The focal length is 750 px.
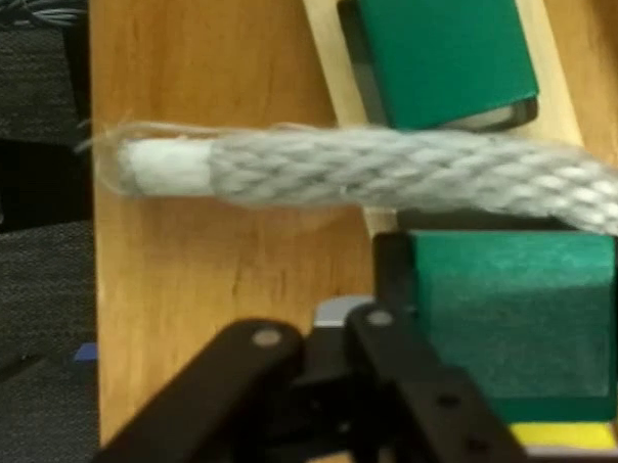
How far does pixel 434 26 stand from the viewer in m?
0.153

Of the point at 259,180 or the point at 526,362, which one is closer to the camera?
the point at 526,362

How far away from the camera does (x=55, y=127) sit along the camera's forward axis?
1.093 metres

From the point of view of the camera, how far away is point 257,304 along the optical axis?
0.622ft

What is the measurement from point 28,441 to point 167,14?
1.095 metres

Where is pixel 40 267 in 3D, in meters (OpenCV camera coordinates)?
(-0.386, 0.050, 1.124)

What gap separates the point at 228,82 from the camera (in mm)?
184

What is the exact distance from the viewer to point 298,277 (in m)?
0.188

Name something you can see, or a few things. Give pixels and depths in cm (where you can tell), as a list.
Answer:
- counter [200,16]: 18.3 cm
- grey rope [343,168]
- green square [517,343]: 14.2 cm

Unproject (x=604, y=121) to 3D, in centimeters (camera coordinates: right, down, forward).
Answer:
(7.3, -2.7, 18.1)

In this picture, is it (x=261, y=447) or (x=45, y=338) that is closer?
(x=261, y=447)

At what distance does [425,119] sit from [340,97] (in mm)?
26

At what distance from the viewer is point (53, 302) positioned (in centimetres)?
112.8

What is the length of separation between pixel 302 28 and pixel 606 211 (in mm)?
84

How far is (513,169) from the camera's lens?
0.505 feet

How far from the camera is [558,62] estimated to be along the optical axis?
175 mm

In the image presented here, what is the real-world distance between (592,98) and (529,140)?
33 millimetres
